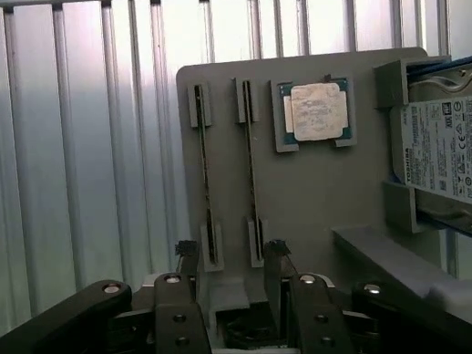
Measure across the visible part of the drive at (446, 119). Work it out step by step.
Actual size ≈ 10.5 cm
Endpoints: (446, 62), (446, 224)
Size in pixels = 224 - 62 = 162 px
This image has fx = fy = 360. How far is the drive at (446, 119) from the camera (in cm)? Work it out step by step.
Depth = focal length · actual size / size in pixels = 360 · 10.5 / 162 = 23.3 cm
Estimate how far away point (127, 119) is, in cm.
29.5
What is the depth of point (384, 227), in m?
0.295
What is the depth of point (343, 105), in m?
0.278
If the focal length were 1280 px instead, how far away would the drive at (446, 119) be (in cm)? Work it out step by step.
Depth = focal length · actual size / size in pixels = 1280 · 10.5 / 162 = 83.0 cm
